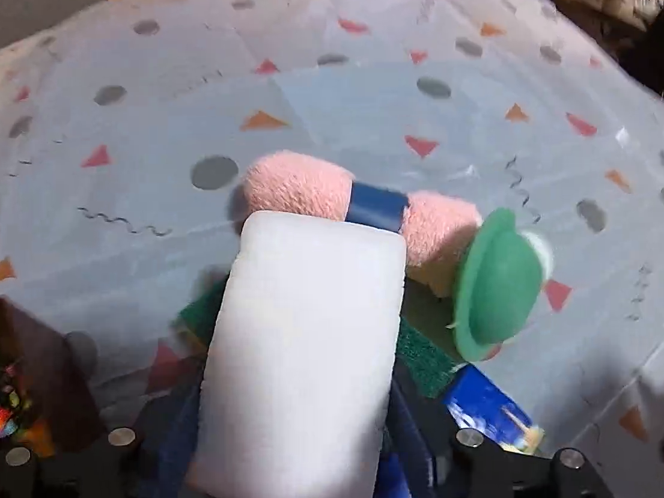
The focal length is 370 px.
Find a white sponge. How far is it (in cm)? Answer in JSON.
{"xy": [302, 363], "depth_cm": 10.5}
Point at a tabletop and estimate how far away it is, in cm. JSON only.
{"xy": [362, 111], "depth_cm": 25.6}
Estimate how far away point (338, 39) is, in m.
0.318
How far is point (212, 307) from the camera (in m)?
0.148
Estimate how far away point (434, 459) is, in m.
0.068
